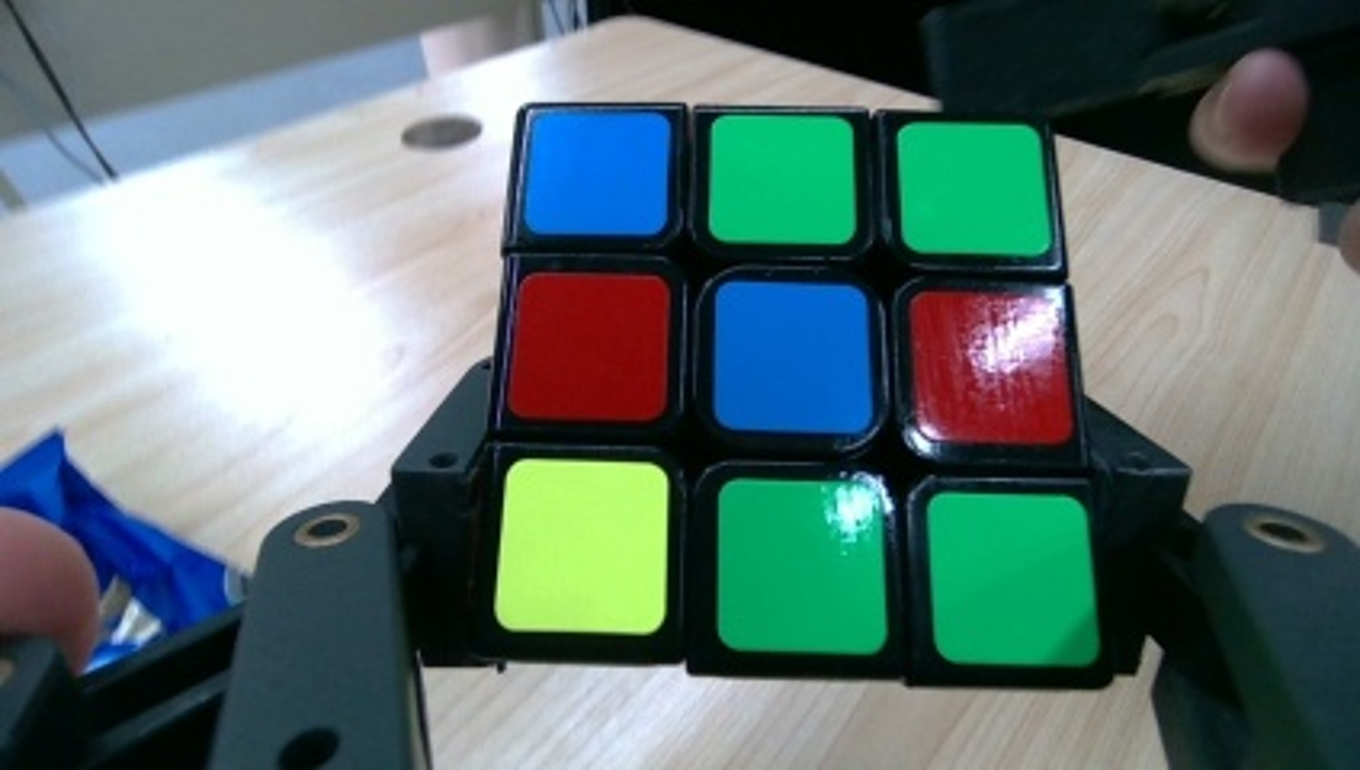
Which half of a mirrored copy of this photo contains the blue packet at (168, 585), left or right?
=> Right.
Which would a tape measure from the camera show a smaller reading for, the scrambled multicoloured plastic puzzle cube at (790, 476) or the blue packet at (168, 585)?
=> The scrambled multicoloured plastic puzzle cube.
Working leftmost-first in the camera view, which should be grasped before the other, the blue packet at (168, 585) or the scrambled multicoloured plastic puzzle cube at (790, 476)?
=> The blue packet.
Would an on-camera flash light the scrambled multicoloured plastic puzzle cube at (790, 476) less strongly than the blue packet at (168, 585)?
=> No.
